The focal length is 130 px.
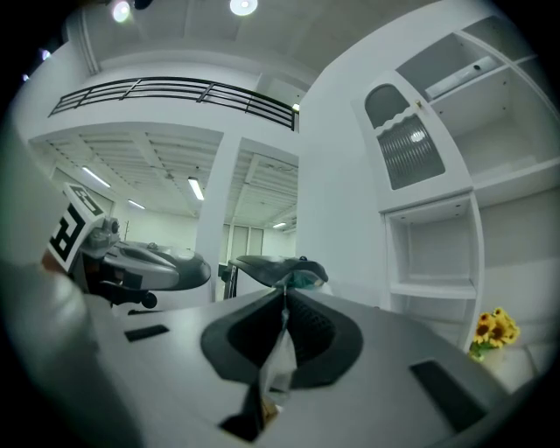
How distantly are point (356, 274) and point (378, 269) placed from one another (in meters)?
0.149

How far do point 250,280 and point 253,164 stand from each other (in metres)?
1.939

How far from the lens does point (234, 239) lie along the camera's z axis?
5.275m

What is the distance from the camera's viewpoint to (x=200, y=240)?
1.053 m

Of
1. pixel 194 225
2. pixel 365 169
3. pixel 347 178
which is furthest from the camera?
pixel 194 225

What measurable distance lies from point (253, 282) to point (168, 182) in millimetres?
3891

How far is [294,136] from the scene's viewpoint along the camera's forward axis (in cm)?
170.8

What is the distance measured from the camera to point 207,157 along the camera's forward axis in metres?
2.092

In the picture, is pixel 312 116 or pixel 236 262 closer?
pixel 236 262

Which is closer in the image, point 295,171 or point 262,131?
point 262,131

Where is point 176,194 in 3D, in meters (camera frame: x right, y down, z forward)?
(-3.312, -0.922, 3.452)

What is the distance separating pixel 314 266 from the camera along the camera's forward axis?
67.0cm

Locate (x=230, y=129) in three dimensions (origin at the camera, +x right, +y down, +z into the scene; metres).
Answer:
(-0.619, -1.148, 1.335)

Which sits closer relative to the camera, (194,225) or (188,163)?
(188,163)

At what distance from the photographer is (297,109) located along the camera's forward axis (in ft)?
6.970

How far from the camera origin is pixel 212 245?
43.37 inches

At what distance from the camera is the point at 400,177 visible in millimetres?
326

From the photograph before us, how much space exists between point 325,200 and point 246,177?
1851 millimetres

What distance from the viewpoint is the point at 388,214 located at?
1.212 ft

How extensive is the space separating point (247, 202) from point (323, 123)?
3095mm

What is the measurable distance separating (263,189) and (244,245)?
3122mm

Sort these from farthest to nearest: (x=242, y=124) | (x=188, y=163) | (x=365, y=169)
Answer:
(x=188, y=163) > (x=242, y=124) > (x=365, y=169)

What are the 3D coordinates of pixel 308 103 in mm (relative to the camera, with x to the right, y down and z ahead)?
(416, -1889, 1626)
